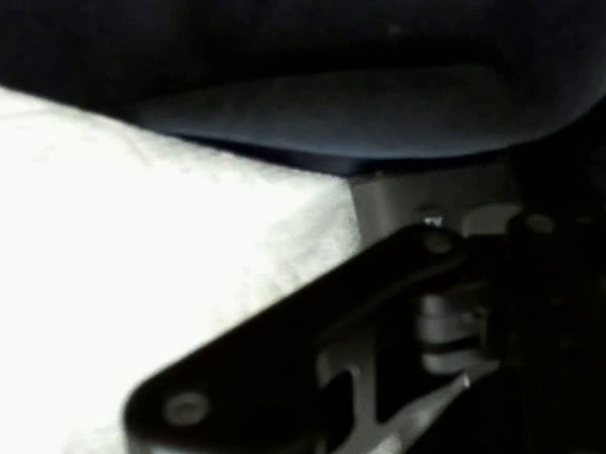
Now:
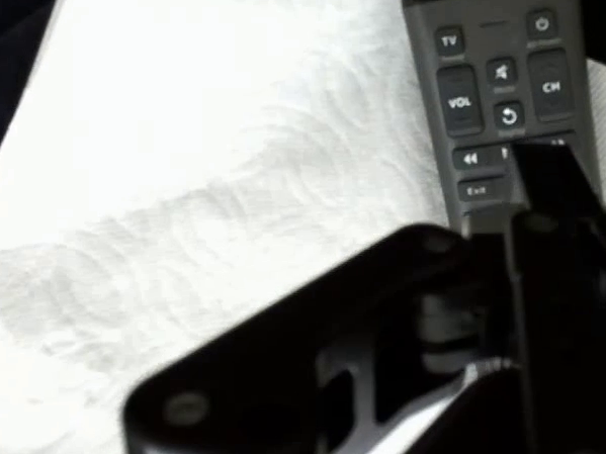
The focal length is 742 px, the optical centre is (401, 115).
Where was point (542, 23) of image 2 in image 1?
hidden
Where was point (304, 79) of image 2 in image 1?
hidden
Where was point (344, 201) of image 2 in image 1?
out of view
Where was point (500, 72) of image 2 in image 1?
hidden
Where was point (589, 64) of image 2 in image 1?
out of view
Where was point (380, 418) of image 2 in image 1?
on the gripper
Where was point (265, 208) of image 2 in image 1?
out of view
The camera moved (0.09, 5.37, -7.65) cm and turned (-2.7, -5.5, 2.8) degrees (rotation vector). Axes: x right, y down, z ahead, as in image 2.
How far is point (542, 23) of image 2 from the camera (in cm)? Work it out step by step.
In image 1: hidden, so can't triangulate
Depth by eye ≈ 20.0 cm
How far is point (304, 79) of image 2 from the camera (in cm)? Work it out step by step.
In image 1: hidden, so can't triangulate
Depth by eye ≈ 21.5 cm
